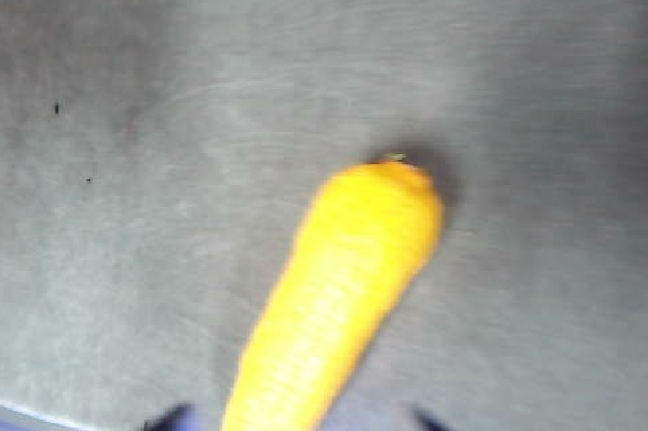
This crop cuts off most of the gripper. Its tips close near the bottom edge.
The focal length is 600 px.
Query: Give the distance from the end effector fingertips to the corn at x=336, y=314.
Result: 8.8 centimeters
